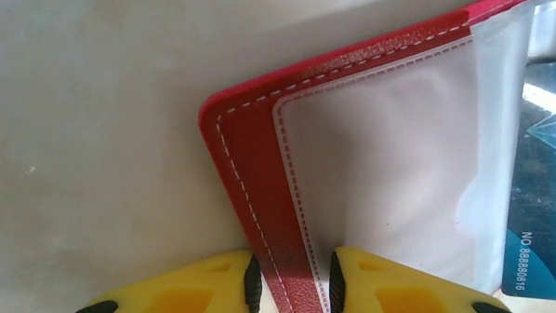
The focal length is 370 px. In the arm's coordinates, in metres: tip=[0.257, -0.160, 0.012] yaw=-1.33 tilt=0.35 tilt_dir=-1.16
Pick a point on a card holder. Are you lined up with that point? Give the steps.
Card holder: at (265, 183)
Going straight down, the gripper lands at: (294, 263)
Offset right in the image ≈ -0.009 m
Offset up in the image ≈ 0.028 m
Image right, in the arm's axes = (cos(yaw), sin(yaw)) = (cos(-1.33), sin(-1.33)) = (0.238, -0.971)
Image up, in the arm's axes = (-sin(yaw), cos(yaw)) = (0.971, 0.238)
Move = offset right · image right + offset up · image up = -0.009 · (0.238, -0.971) + 0.028 · (0.971, 0.238) = (0.025, 0.015) m
Goal = tip + move = (0.257, -0.160) + (0.025, 0.015) = (0.282, -0.145) m
Length of the move = √(0.025² + 0.015²) = 0.029 m
Lined up (within 0.02 m)? 0.029 ≥ 0.02, so no
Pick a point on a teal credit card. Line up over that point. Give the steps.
Teal credit card: at (554, 210)
Going straight down, the gripper lands at: (294, 263)
Offset right in the image ≈ 0.074 m
Offset up in the image ≈ 0.008 m
Image right, in the arm's axes = (cos(yaw), sin(yaw)) = (cos(-1.33), sin(-1.33)) = (0.238, -0.971)
Image up, in the arm's axes = (-sin(yaw), cos(yaw)) = (0.971, 0.238)
Move = offset right · image right + offset up · image up = 0.074 · (0.238, -0.971) + 0.008 · (0.971, 0.238) = (0.025, -0.070) m
Goal = tip + move = (0.257, -0.160) + (0.025, -0.070) = (0.282, -0.230) m
Length of the move = √(0.025² + (-0.070)²) = 0.074 m
Lined up before the move (within 0.02 m)? 0.074 ≥ 0.02, so no
